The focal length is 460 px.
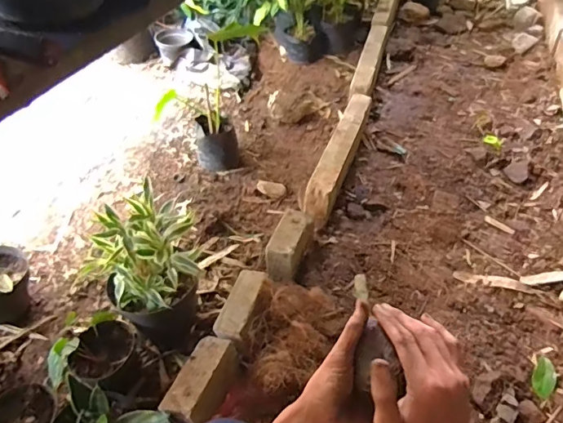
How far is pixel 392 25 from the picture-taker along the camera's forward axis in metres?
2.260

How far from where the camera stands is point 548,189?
1430mm

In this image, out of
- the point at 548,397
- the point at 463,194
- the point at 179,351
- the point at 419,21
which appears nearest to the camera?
the point at 548,397

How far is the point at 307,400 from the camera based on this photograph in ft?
1.409

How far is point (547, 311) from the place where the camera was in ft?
3.625

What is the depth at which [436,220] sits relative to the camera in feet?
4.534

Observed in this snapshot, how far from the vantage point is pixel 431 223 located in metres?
1.371

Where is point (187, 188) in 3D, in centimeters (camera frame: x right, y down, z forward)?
(-32.0, -7.9, 154.6)

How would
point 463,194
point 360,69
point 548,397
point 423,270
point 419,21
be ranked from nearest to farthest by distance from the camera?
point 548,397 → point 423,270 → point 463,194 → point 360,69 → point 419,21

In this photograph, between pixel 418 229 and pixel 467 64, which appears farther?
pixel 467 64

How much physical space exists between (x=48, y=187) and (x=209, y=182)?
548 mm

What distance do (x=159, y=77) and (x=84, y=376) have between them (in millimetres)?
1431

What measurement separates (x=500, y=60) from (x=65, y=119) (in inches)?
72.15

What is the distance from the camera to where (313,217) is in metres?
1.308

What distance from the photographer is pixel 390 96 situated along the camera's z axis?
188.2 cm

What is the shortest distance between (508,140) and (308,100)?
77.6 cm

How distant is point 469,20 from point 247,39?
1083mm

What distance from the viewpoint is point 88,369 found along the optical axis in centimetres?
98.5

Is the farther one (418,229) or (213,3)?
(213,3)

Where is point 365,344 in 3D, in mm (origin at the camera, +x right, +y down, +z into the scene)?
(80, 128, 438)

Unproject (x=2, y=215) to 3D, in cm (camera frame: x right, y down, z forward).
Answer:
(-91.4, 1.5, 149.4)

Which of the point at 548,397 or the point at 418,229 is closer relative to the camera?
the point at 548,397

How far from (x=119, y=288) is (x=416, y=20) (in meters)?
1.957
